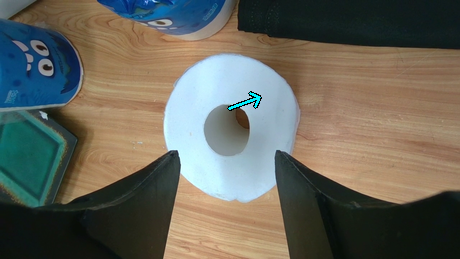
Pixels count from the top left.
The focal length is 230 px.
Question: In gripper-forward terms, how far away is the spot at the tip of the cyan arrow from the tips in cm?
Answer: around 4 centimeters

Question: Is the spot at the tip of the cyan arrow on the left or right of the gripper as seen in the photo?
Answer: right

